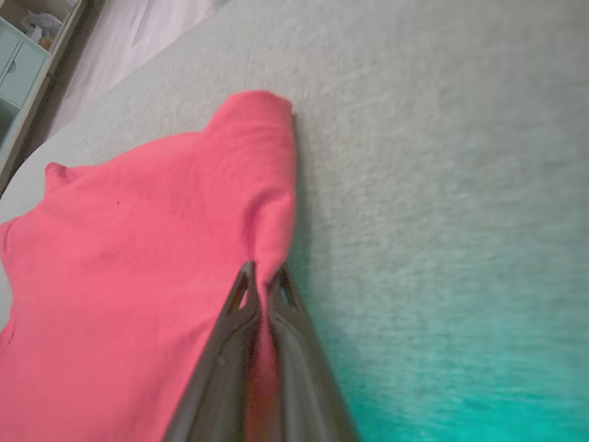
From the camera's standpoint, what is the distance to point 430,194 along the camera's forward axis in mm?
97

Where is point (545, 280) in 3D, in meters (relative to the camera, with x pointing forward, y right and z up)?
(0.077, 0.060, -0.014)

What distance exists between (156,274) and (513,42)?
5.81 inches

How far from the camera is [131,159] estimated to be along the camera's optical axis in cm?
14.9

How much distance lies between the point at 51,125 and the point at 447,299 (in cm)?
239.4

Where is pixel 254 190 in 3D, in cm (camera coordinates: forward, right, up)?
(10.4, -1.4, 1.0)

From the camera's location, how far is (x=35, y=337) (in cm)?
13.9

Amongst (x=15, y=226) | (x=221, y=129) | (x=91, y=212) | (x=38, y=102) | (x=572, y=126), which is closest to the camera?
(x=572, y=126)

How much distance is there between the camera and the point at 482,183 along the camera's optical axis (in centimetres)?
9.1

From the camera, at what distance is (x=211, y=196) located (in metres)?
0.115

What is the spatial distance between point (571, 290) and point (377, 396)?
0.053 meters

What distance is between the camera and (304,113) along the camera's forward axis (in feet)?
0.444

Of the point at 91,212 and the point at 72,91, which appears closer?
the point at 91,212

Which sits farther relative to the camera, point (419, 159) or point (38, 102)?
point (38, 102)

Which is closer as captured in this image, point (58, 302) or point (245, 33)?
point (58, 302)

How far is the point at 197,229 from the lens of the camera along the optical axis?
0.381ft

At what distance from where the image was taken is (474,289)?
8.2 centimetres

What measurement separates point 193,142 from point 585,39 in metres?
0.130

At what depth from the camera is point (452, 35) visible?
4.55 inches

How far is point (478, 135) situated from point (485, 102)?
0.45 inches

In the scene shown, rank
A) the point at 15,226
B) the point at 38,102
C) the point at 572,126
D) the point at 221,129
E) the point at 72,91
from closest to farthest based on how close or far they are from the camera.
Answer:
the point at 572,126 < the point at 221,129 < the point at 15,226 < the point at 72,91 < the point at 38,102

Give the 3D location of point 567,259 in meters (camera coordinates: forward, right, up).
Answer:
(0.076, 0.065, -0.009)

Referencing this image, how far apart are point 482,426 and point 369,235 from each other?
57mm
